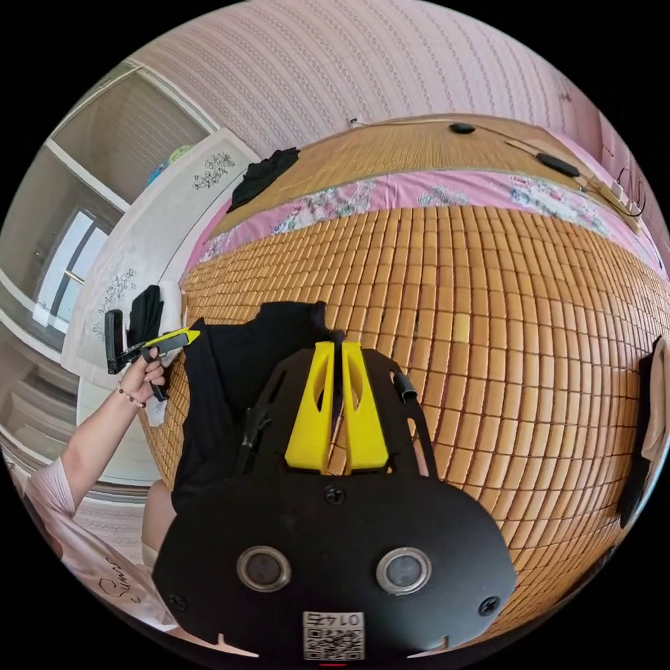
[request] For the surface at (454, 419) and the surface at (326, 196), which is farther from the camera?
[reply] In this photo, of the surface at (454, 419) and the surface at (326, 196), the more distant one is the surface at (326, 196).
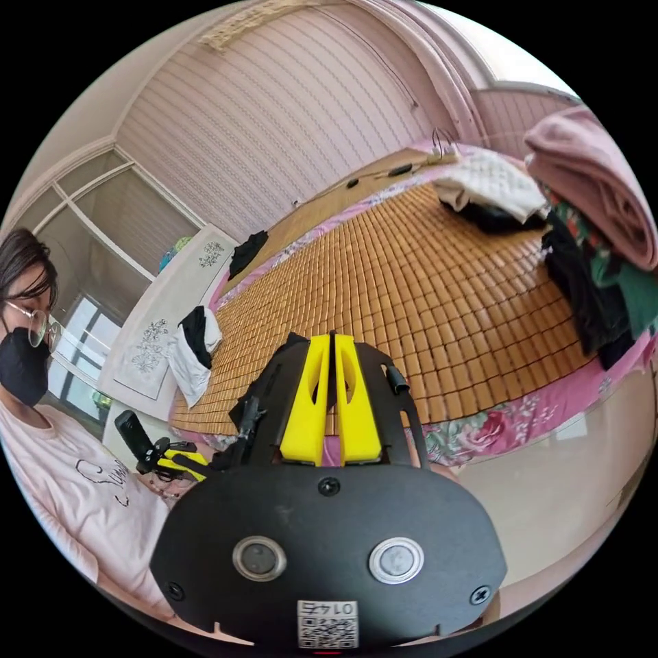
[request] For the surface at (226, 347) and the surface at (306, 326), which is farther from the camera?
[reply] In this photo, of the surface at (226, 347) and the surface at (306, 326), the more distant one is the surface at (226, 347).
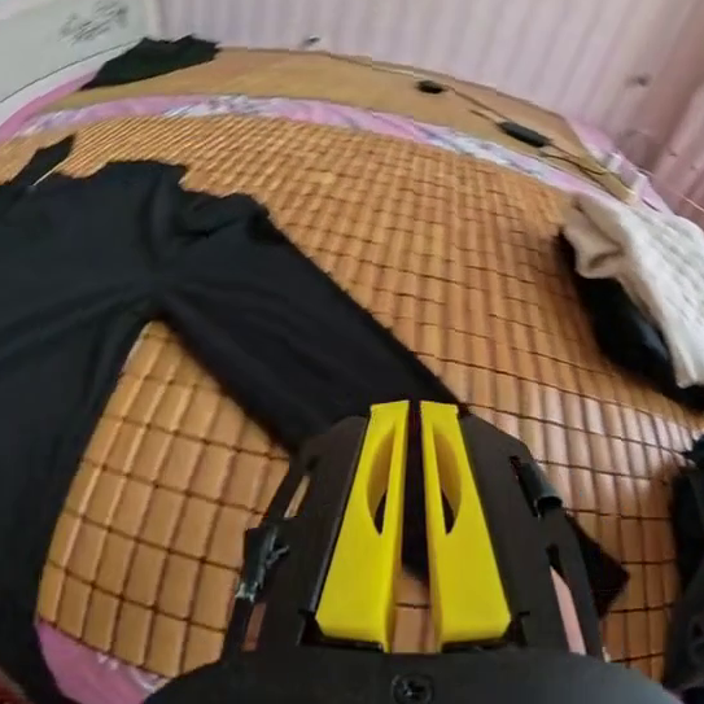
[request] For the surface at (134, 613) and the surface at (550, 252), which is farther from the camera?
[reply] In this photo, of the surface at (134, 613) and the surface at (550, 252), the more distant one is the surface at (550, 252).
